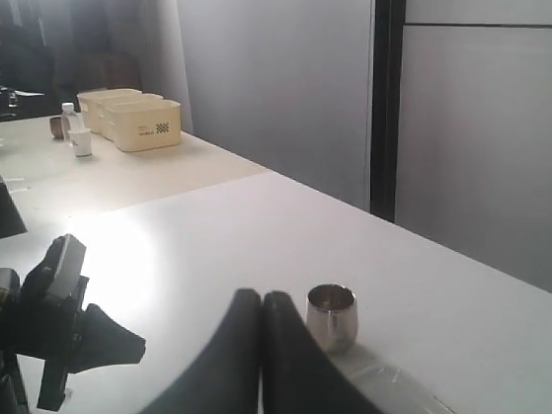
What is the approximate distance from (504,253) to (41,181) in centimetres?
134.1

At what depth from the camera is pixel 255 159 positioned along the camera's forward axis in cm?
211.8

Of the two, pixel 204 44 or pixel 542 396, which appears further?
pixel 204 44

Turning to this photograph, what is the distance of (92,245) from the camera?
102.6 centimetres

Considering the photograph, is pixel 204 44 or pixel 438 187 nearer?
pixel 438 187

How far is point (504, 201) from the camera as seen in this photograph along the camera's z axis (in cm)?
124.4

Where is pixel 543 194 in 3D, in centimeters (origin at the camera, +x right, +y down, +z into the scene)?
(62.0, -3.0, 115.7)

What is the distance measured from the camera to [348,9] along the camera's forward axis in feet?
4.743

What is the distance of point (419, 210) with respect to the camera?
148.0 centimetres

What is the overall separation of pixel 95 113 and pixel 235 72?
0.602m

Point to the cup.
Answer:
[331, 317]

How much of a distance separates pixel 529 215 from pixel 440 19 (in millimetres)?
539

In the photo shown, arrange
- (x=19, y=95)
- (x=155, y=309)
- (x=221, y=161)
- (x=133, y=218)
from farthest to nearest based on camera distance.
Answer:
(x=221, y=161) > (x=19, y=95) > (x=133, y=218) > (x=155, y=309)

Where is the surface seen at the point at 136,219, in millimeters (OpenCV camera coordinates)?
(-328, 30, 1139)

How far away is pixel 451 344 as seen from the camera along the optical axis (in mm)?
701

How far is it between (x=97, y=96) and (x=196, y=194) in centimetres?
103.5

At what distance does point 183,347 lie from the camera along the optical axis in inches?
28.07

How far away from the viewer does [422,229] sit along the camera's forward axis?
148.9cm
